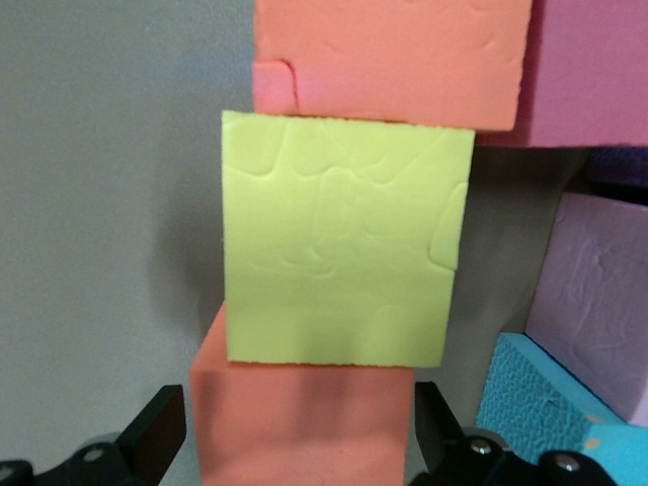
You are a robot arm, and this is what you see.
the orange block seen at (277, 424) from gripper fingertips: 5.6 centimeters
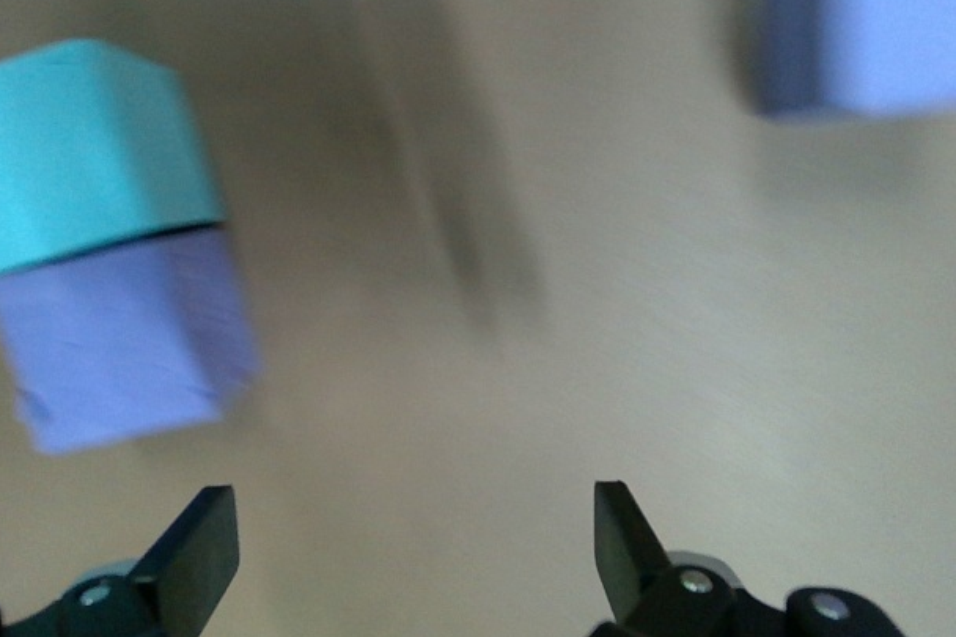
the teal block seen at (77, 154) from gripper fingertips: 14.5 centimeters
